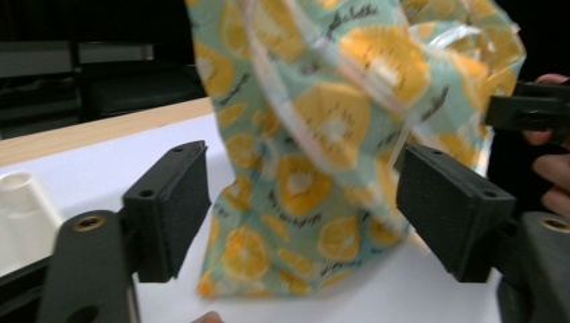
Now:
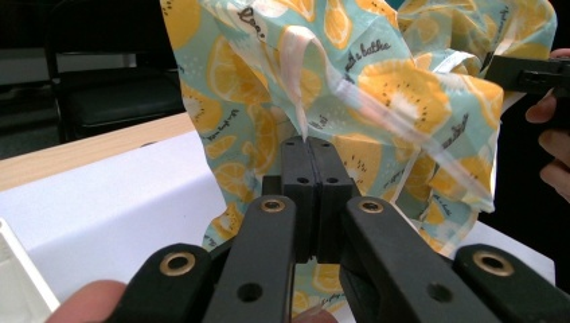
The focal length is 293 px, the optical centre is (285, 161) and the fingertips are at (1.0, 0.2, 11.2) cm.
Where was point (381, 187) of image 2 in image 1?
[374, 146]
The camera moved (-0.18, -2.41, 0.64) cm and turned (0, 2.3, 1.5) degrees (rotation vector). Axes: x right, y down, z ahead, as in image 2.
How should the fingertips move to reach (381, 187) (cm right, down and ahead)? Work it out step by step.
Match in image 1: (374, 146)
Lens distortion: small
Corrected for the turn = (374, 146) rotated by (0, -2.3, -1.5) degrees = (361, 144)
Shift in y = 144 − 187 = -43 px
Pixels from centre = 144 − 161 = -17 px
Depth = (focal length × move down − pixels from centre × move ahead) ÷ shift = (293 × (-2.41) − (-17) × 0.64) ÷ (-43) = (-706.13 − (-10.88)) ÷ (-43) = -695.25 ÷ (-43) = 16.2 cm
Right of the camera = (x − centre x) × depth ÷ focal length = (381 − 285) × 16.2 ÷ 293 = 5.3 cm
Down from the camera = (y − centre y) × depth ÷ focal length = (187 − 161) × 16.2 ÷ 293 = 1.4 cm
Offset = (right, down, depth) − fingertips = (5.3, 1.4, 16.2) − (1.0, 0.2, 11.2) = (4.3, 1.2, 5.0) cm
Between the fingers? no
